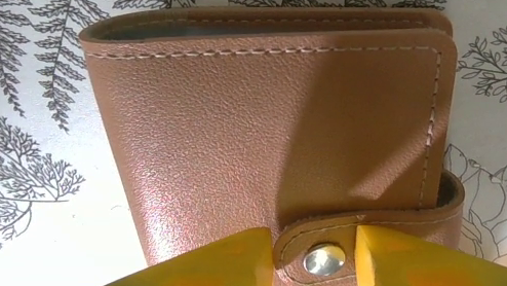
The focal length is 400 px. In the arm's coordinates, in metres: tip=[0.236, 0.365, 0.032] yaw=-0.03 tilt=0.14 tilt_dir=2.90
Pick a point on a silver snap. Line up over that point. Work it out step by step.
Silver snap: at (323, 260)
Where the gripper would land: (316, 246)
Error right in the picture: about 0.002 m
Error up in the picture: about -0.001 m
Picture right, in the arm's axes = (cos(yaw), sin(yaw)) = (cos(-0.03), sin(-0.03)) = (1.000, -0.030)
Picture up, in the arm's axes = (-sin(yaw), cos(yaw)) = (0.030, 1.000)
Move = error right * picture right + error up * picture up = 0.002 * (1.000, -0.030) + (-0.001) * (0.030, 1.000) = (0.002, -0.001) m
Target = tip + move = (0.236, 0.365) + (0.002, -0.001) = (0.238, 0.364) m
Distance to move = sqrt(0.002^2 + (-0.001)^2) = 0.002 m
Lined up before moving (within 0.02 m)? 0.002 < 0.02, so yes
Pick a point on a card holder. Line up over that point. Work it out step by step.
Card holder: at (278, 124)
Where the gripper would land: (316, 246)
Error right in the picture: about -0.007 m
Error up in the picture: about 0.033 m
Picture right, in the arm's axes = (cos(yaw), sin(yaw)) = (cos(-0.03), sin(-0.03)) = (1.000, -0.030)
Picture up, in the arm's axes = (-sin(yaw), cos(yaw)) = (0.030, 1.000)
Move = error right * picture right + error up * picture up = -0.007 * (1.000, -0.030) + 0.033 * (0.030, 1.000) = (-0.006, 0.033) m
Target = tip + move = (0.236, 0.365) + (-0.006, 0.033) = (0.230, 0.398) m
Distance to move = sqrt((-0.006)^2 + 0.033^2) = 0.034 m
Lined up before moving (within 0.02 m)? 0.034 >= 0.02, so no
